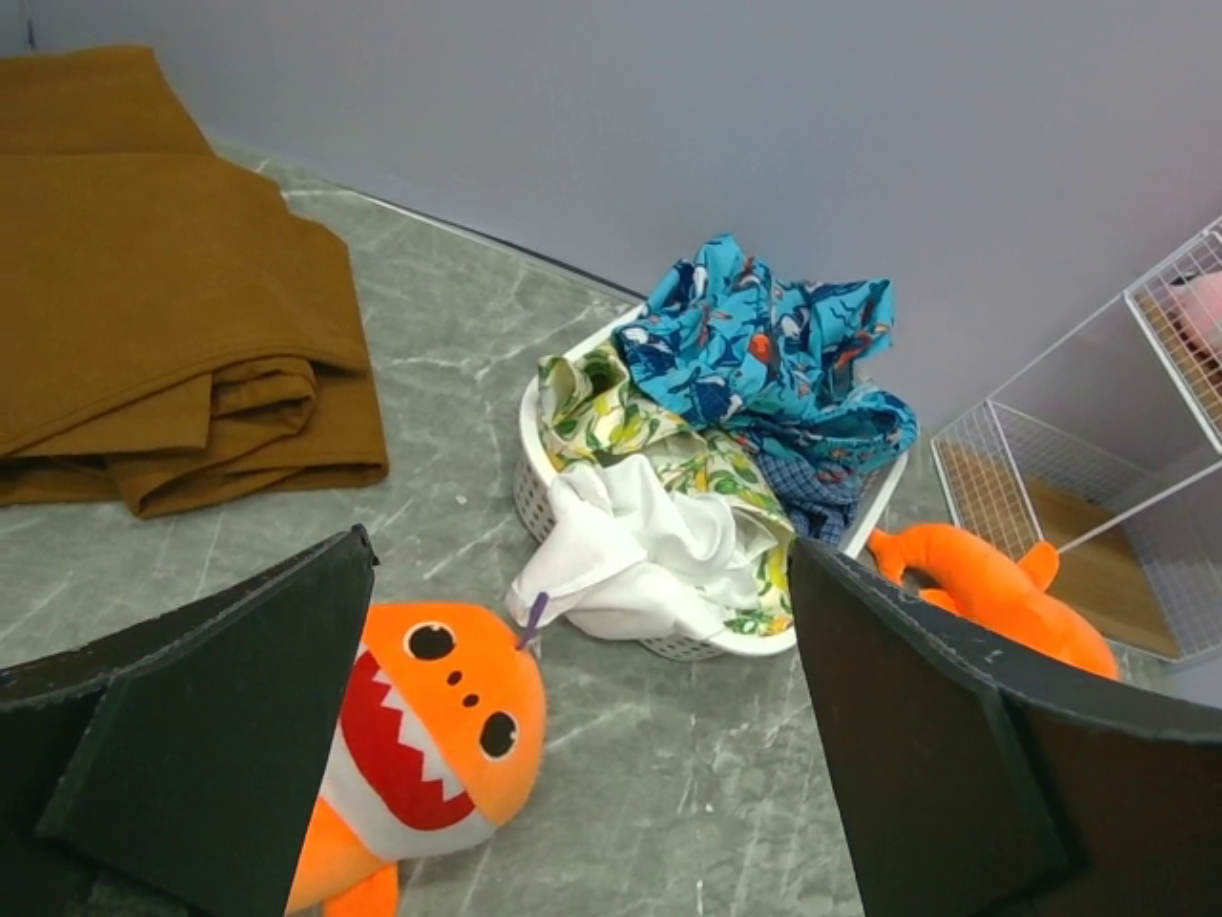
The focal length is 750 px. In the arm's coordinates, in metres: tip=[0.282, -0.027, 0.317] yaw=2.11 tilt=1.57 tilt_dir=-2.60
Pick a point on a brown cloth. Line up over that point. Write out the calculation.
Brown cloth: at (184, 358)
Going straight down, the gripper lands at: (344, 819)
Error right in the image ≈ -0.136 m
Error up in the image ≈ 0.212 m
Image right, in the arm's axes = (cos(yaw), sin(yaw)) = (cos(2.11), sin(2.11)) = (-0.513, 0.858)
Image up, in the arm's axes = (-sin(yaw), cos(yaw)) = (-0.858, -0.513)
Move = error right * image right + error up * image up = -0.136 * (-0.513, 0.858) + 0.212 * (-0.858, -0.513) = (-0.112, -0.225) m
Goal = tip + move = (0.282, -0.027) + (-0.112, -0.225) = (0.170, -0.252) m
Length of the move = sqrt((-0.112)^2 + (-0.225)^2) = 0.251 m
Lined up before the move (within 0.02 m)? 0.251 >= 0.02, so no
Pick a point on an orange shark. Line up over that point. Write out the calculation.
Orange shark: at (434, 759)
Going straight down, the gripper lands at: (344, 819)
Error right in the image ≈ 0.029 m
Error up in the image ≈ 0.023 m
Image right, in the arm's axes = (cos(yaw), sin(yaw)) = (cos(2.11), sin(2.11)) = (-0.513, 0.858)
Image up, in the arm's axes = (-sin(yaw), cos(yaw)) = (-0.858, -0.513)
Move = error right * image right + error up * image up = 0.029 * (-0.513, 0.858) + 0.023 * (-0.858, -0.513) = (-0.035, 0.013) m
Goal = tip + move = (0.282, -0.027) + (-0.035, 0.013) = (0.247, -0.014) m
Length of the move = sqrt((-0.035)^2 + 0.013^2) = 0.037 m
Lined up before the move (within 0.02 m)? 0.037 >= 0.02, so no
